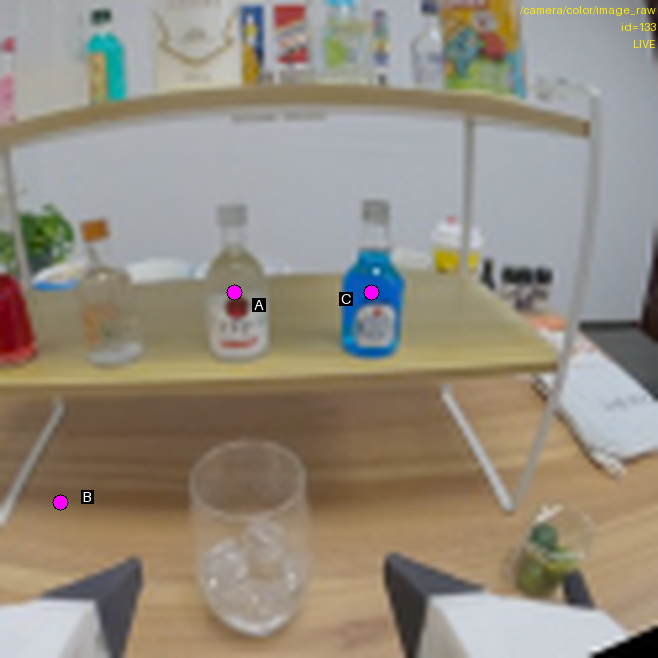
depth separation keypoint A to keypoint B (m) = 0.084
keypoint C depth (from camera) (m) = 0.285
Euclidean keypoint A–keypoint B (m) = 0.280
